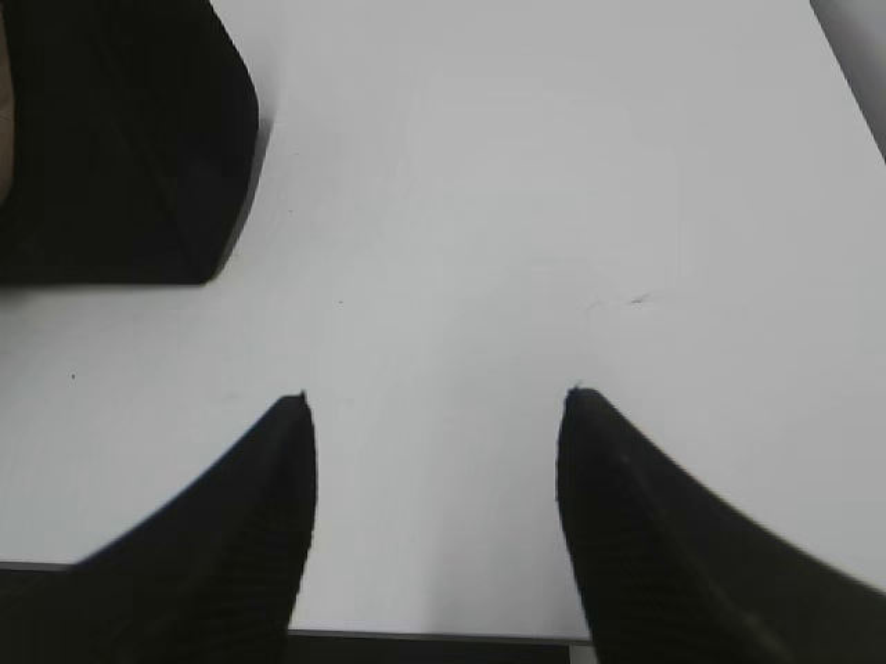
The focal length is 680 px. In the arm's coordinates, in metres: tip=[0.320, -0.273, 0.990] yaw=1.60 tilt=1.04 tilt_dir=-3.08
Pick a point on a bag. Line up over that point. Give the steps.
Bag: pixel (136, 104)
Going straight down, the gripper lands at: (457, 653)
Gap right in the image: about -0.151 m
Gap up in the image: about 0.232 m
Image right, in the arm's axes = (cos(yaw), sin(yaw)) = (cos(1.60), sin(1.60)) = (-0.029, 1.000)
Image up, in the arm's axes = (-sin(yaw), cos(yaw)) = (-1.000, -0.029)
Move = gap right * image right + gap up * image up = -0.151 * (-0.029, 1.000) + 0.232 * (-1.000, -0.029) = (-0.228, -0.158) m
Goal = tip + move = (0.320, -0.273) + (-0.228, -0.158) = (0.092, -0.431) m
Distance to move = sqrt((-0.228)^2 + (-0.158)^2) = 0.277 m
Lined up before the move (within 0.02 m)? 0.277 >= 0.02, so no
